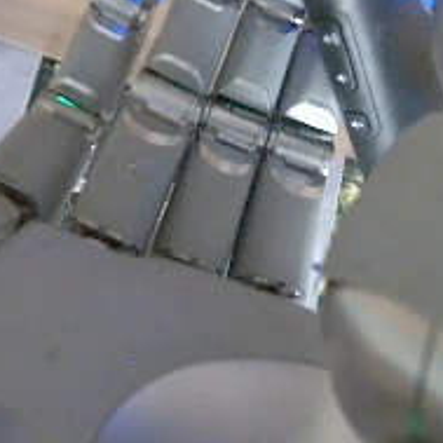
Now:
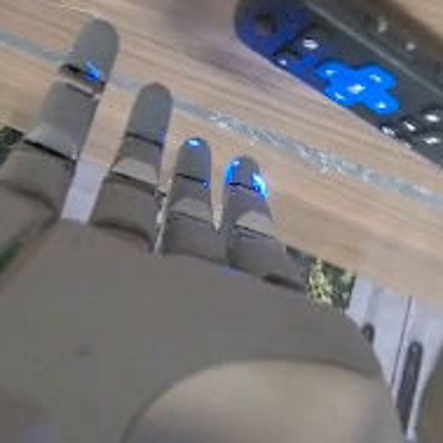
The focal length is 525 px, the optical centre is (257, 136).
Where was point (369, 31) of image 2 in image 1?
moved
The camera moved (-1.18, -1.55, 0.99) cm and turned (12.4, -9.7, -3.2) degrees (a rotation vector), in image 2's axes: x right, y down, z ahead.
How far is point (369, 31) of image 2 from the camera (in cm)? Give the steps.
In image 1: it moved, so can't triangulate
Depth by eye ~ 15.2 cm
